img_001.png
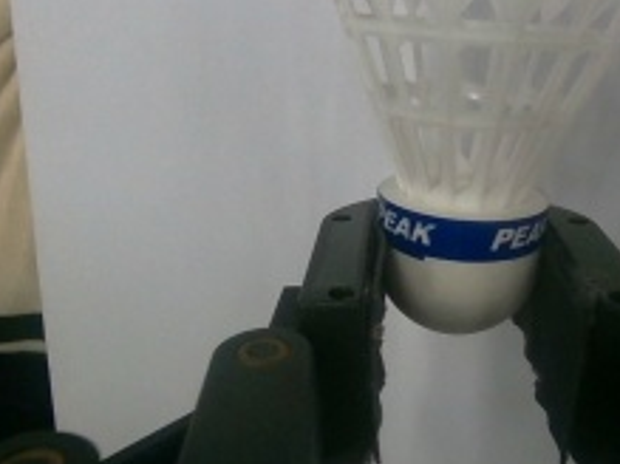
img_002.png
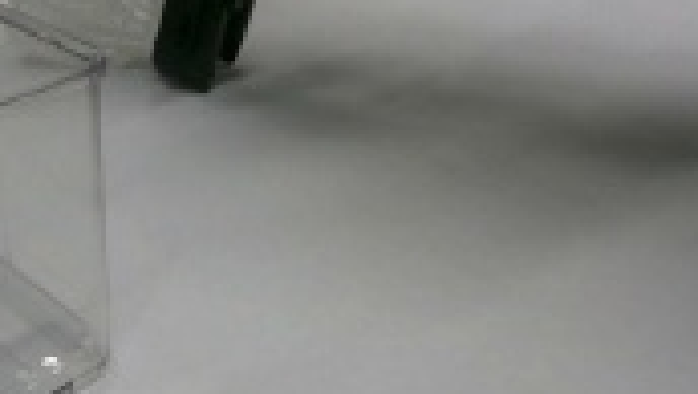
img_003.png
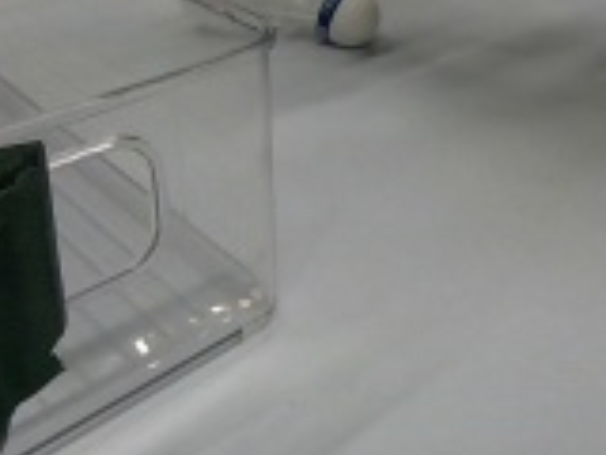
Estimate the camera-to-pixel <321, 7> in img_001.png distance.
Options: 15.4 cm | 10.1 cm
15.4 cm
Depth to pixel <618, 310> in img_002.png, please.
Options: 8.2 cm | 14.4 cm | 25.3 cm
25.3 cm
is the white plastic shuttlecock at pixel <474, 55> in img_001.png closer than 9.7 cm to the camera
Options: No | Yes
Yes
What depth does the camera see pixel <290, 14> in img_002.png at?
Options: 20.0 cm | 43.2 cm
43.2 cm
